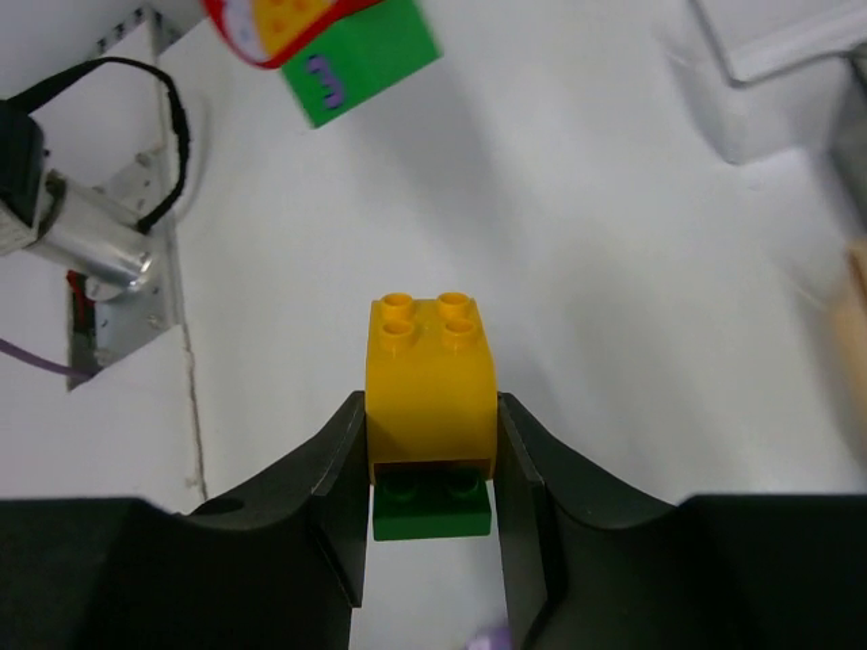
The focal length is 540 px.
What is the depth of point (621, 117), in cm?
31.0
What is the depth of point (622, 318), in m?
0.27
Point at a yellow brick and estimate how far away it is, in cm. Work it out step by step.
Location: (431, 378)
Edge pixels: (366, 388), (495, 385)
Apparent span = √((495 − 366)² + (388 − 385)²) = 129 px
True span ≈ 3.1 cm
Depth = focal length × true span ÷ apparent span = 540 × 3.1 ÷ 129 = 13.0 cm
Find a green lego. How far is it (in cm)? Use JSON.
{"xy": [381, 44], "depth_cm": 13.7}
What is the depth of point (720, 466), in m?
0.24
